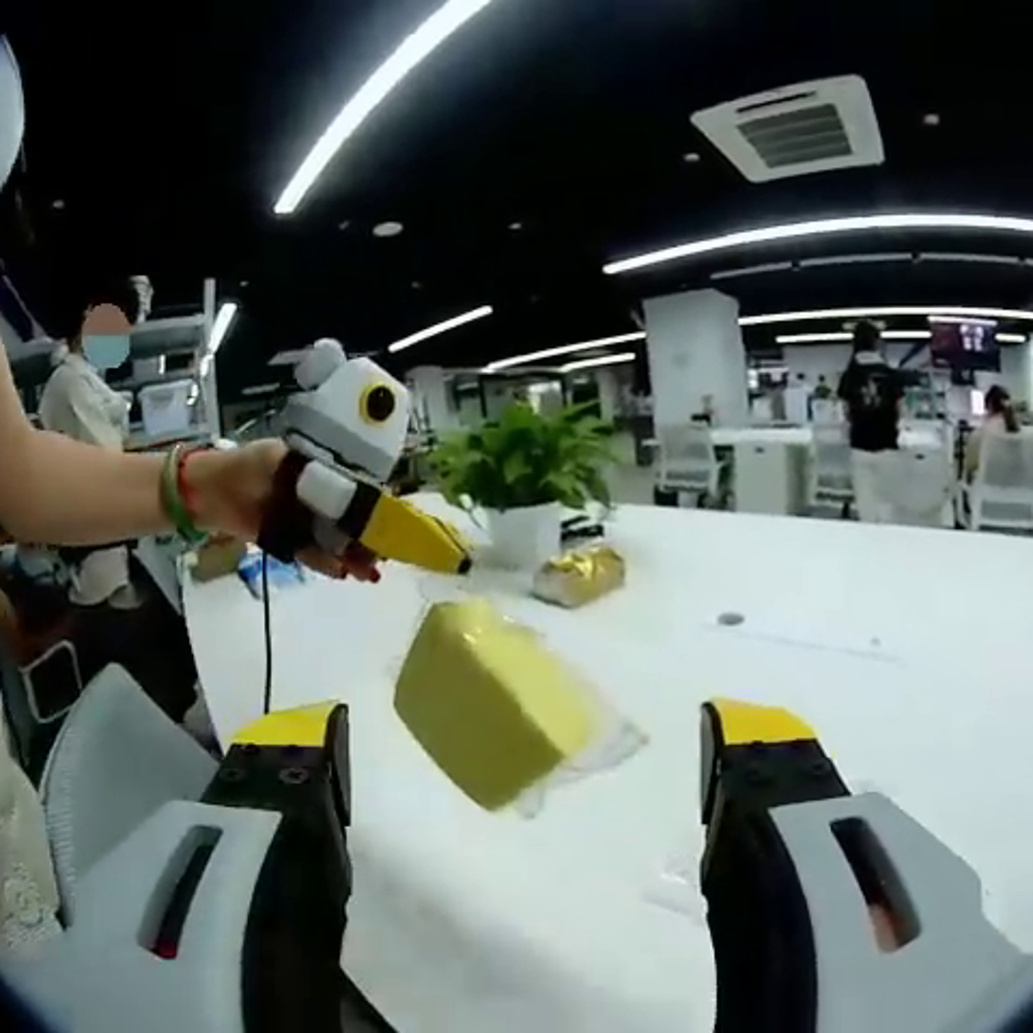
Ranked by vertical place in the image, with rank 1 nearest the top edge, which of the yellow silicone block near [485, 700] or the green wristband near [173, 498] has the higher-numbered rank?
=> the yellow silicone block
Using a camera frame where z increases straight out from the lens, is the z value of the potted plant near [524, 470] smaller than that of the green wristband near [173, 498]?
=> no
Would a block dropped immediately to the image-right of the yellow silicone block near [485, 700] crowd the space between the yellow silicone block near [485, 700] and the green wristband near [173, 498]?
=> no
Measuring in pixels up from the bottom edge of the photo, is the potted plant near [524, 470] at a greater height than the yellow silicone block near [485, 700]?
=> yes
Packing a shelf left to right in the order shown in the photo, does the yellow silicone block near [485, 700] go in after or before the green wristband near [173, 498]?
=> after
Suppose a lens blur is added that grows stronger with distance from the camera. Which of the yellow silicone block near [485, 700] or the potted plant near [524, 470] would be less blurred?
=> the yellow silicone block
